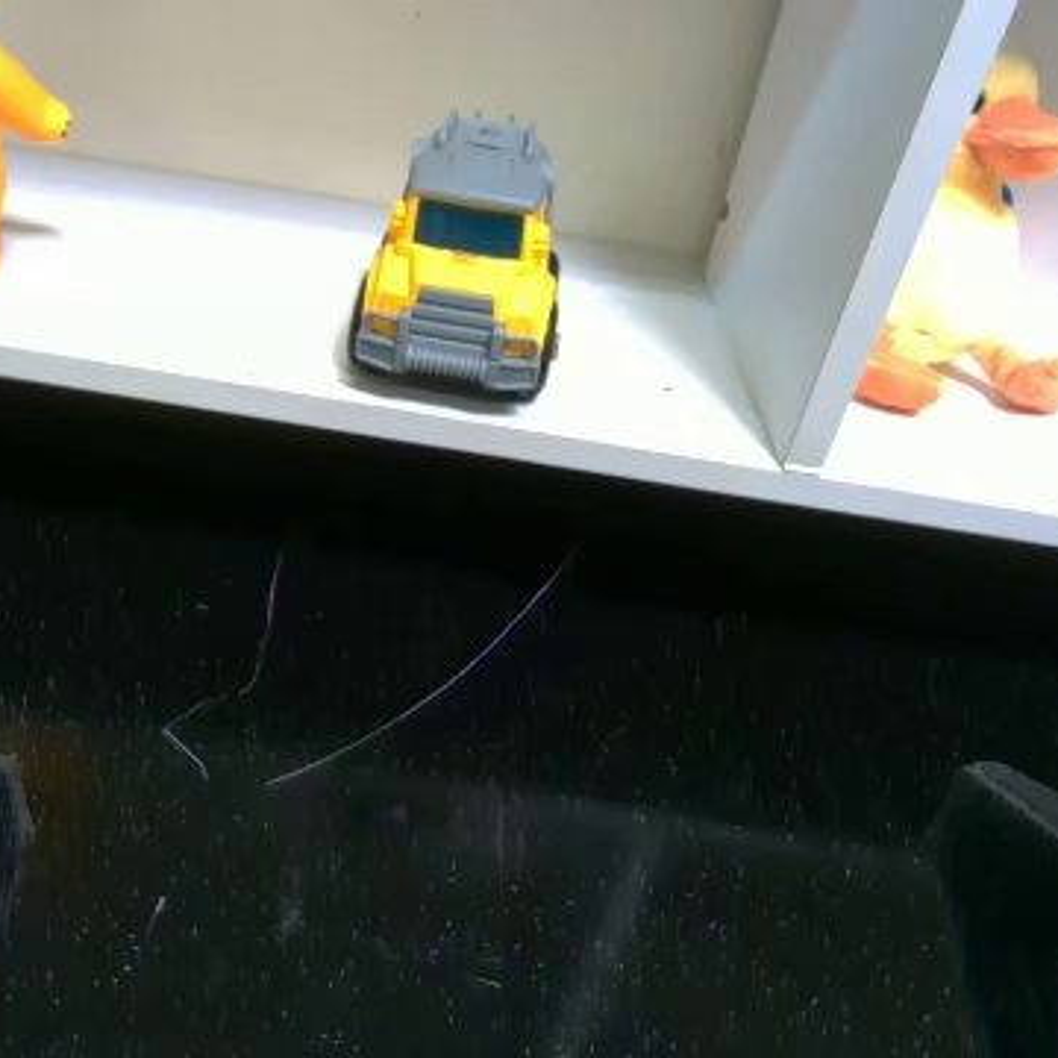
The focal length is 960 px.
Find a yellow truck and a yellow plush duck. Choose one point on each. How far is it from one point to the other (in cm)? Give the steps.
Yellow truck: pixel (459, 292), depth ~ 26.8 cm
Yellow plush duck: pixel (956, 295), depth ~ 33.3 cm
Difference across the image ~ 17.8 cm
Depth difference = 33.3 - 26.8 = 6.5 cm
Total distance = sqrt(difference across the image**2 + depth difference**2) = sqrt(17.8**2 + 6.5**2) = 18.9 cm
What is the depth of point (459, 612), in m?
0.364
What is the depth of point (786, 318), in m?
0.307
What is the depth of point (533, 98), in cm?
41.7
